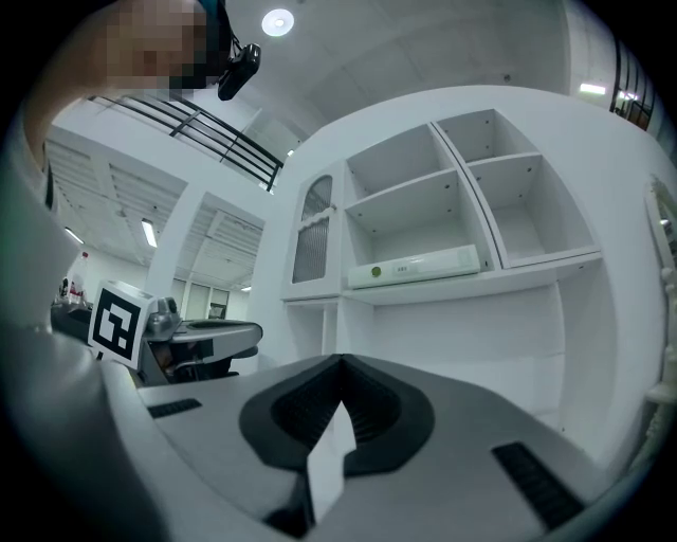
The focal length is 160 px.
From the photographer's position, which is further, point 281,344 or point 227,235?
point 227,235

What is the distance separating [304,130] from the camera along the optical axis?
9.079ft

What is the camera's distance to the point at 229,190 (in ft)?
4.84

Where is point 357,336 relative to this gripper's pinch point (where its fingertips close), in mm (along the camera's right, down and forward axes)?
(62, 156, 386)

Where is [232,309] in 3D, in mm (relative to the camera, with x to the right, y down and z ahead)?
(-4174, 1489, 5427)

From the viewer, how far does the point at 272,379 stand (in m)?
0.07

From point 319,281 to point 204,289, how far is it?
22.464 ft

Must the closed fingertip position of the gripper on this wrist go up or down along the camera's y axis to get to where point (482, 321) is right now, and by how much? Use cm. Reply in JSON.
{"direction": "down", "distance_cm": 10.8}

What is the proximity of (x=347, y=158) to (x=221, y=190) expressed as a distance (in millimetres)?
1580

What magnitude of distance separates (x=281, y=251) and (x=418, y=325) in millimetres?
1109

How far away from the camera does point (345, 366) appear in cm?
9.7

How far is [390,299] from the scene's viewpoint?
1.630ft

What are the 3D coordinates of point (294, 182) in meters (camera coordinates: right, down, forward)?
(-0.511, -1.001, 1.633)

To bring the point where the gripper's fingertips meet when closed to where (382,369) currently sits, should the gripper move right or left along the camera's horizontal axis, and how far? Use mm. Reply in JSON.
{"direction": "right", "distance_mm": 31}

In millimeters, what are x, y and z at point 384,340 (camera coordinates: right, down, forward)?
(171, 265, 573)

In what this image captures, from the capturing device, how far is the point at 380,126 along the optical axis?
3.393ft

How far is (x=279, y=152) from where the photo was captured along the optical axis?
3.28 m

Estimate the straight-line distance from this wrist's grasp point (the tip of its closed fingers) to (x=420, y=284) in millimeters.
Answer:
312

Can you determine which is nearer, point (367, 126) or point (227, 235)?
point (367, 126)

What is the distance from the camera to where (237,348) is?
137 mm

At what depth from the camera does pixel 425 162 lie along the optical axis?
0.61 meters

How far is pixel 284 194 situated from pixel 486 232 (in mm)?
1911

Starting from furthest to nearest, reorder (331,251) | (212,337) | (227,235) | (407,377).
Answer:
(227,235)
(331,251)
(212,337)
(407,377)

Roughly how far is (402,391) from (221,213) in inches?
98.24

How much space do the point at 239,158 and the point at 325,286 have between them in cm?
267.0

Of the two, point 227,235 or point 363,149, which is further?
point 227,235

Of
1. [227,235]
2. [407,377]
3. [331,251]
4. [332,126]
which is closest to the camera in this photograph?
[407,377]
